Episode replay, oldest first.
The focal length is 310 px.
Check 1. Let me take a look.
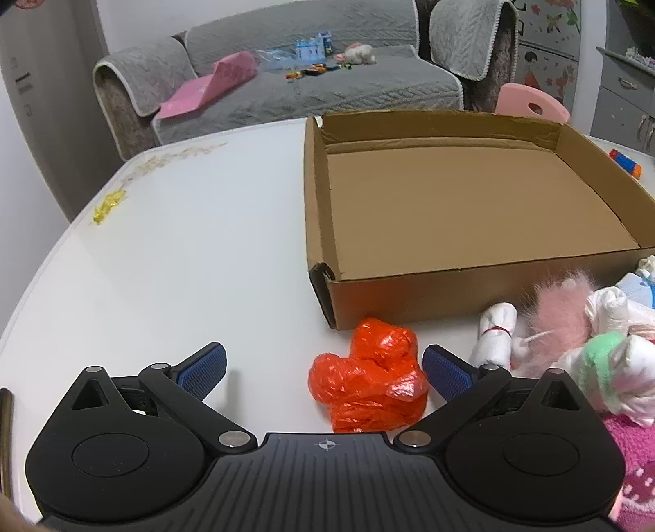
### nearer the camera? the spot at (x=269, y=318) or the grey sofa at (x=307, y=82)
the spot at (x=269, y=318)

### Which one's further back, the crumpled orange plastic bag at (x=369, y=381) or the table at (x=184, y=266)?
the table

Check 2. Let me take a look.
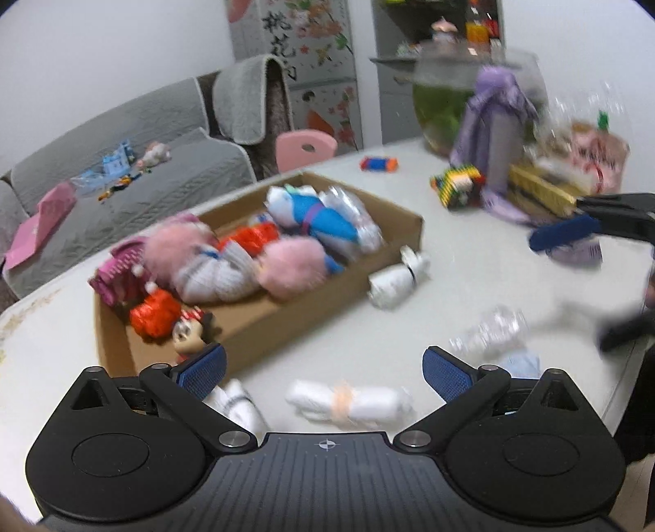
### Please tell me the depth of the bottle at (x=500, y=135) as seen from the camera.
35.0 centimetres

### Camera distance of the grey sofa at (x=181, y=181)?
101.6 centimetres

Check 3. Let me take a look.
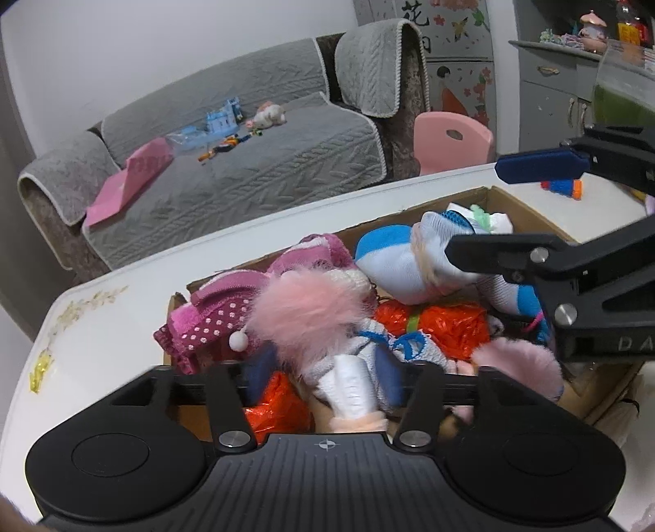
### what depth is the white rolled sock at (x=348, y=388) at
15.8 centimetres

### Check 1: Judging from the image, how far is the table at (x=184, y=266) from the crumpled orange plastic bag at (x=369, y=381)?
18.3 centimetres

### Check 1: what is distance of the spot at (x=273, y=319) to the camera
19.0 centimetres

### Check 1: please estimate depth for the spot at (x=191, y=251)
24.7 centimetres

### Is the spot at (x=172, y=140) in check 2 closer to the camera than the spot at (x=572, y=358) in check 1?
nope

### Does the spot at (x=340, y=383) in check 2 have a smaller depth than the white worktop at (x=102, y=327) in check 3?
yep

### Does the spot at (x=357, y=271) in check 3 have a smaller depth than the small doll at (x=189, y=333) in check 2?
yep

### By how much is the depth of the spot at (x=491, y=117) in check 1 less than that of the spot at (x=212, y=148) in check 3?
75.9 centimetres

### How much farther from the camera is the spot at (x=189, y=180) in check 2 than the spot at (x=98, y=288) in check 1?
79.2 centimetres

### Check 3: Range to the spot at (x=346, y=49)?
98.4 centimetres

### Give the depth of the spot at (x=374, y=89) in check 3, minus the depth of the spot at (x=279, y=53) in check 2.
-24.8 centimetres

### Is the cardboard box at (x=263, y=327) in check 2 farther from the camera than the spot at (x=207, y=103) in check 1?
nope

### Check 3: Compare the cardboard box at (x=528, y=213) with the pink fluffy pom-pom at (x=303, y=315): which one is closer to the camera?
the pink fluffy pom-pom

